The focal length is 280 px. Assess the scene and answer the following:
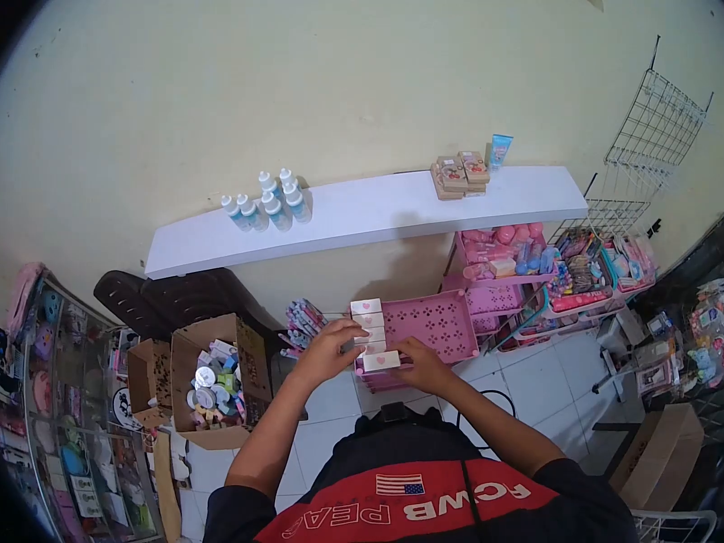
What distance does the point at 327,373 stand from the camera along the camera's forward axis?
1.490 feet

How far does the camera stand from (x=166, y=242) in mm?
627

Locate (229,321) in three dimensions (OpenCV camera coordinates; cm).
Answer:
(-54.5, 20.4, 104.0)

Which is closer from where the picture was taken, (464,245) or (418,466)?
(418,466)

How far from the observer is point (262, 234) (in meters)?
0.586

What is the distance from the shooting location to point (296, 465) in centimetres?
114.1

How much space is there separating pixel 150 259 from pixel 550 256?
113.3 cm

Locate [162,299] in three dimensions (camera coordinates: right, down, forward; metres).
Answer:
(-0.837, 0.121, 0.942)

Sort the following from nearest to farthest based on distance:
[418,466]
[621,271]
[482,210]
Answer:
1. [418,466]
2. [482,210]
3. [621,271]

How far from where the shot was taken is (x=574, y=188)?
0.553 m

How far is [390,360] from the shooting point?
0.496 meters

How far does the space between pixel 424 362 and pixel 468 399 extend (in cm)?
10.7

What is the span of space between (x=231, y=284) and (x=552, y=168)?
112.5 cm

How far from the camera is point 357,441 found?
0.486 metres

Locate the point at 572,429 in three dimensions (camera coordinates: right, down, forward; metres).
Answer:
(1.176, 0.925, 1.061)

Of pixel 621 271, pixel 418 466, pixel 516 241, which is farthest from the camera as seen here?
pixel 621 271

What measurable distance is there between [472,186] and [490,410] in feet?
1.432

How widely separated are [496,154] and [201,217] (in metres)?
0.715

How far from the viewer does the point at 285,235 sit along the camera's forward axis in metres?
0.581

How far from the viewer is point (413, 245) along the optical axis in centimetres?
88.0

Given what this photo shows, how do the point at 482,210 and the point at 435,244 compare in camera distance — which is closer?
the point at 482,210

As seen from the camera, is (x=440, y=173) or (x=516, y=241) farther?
(x=516, y=241)

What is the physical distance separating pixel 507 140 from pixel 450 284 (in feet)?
2.028
